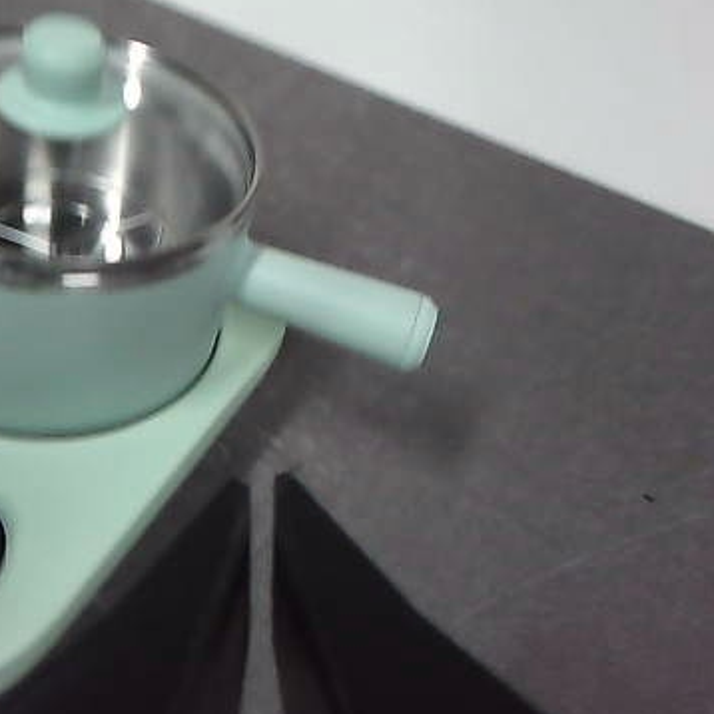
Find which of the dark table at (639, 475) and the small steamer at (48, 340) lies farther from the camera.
The dark table
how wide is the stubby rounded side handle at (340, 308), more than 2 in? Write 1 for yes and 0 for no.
0
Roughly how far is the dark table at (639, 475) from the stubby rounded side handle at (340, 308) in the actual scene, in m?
Approximately 0.228 m
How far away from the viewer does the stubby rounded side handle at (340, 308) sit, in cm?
Approximately 35.2 cm
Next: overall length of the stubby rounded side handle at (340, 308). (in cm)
Approximately 7.6 cm
